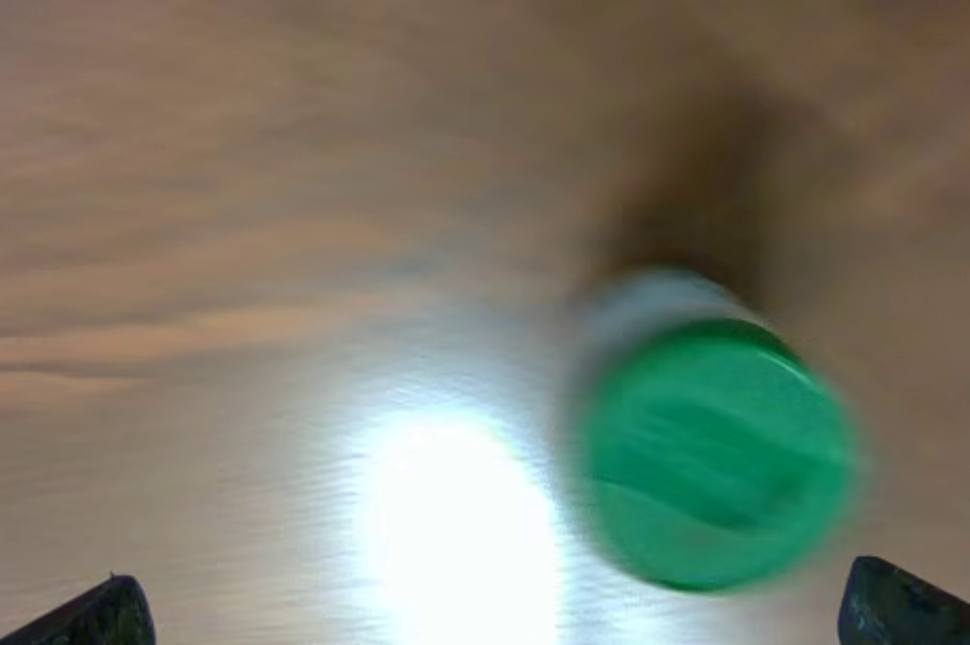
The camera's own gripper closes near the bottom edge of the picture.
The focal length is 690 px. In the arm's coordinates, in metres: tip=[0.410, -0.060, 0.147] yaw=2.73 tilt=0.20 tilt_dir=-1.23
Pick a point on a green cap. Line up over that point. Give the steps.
Green cap: at (720, 454)
Spot straight below the gripper: (543, 356)
Offset right in the image: about 0.046 m
Offset up in the image: about -0.002 m
Image right, in the arm's axes = (cos(yaw), sin(yaw)) = (cos(2.73), sin(2.73)) = (-0.916, 0.400)
Image up, in the arm's axes = (-sin(yaw), cos(yaw)) = (-0.400, -0.916)
Move = offset right * image right + offset up * image up = 0.046 * (-0.916, 0.400) + (-0.002) * (-0.400, -0.916) = (-0.041, 0.020) m
Target = tip + move = (0.410, -0.060) + (-0.041, 0.020) = (0.369, -0.040) m
Distance to move = sqrt((-0.041)^2 + 0.020^2) = 0.046 m
Lined up to begin with (within 0.02 m)? 0.046 >= 0.02, so no
